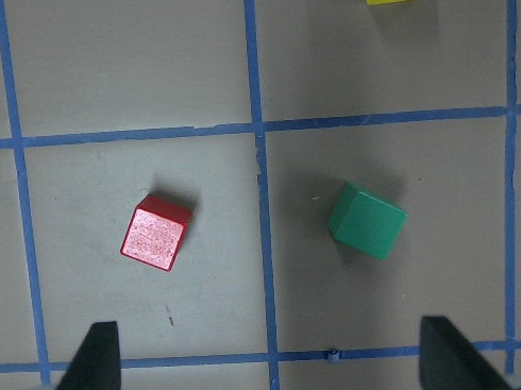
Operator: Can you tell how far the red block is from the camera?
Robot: approximately 452 millimeters
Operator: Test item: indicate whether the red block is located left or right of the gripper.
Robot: left
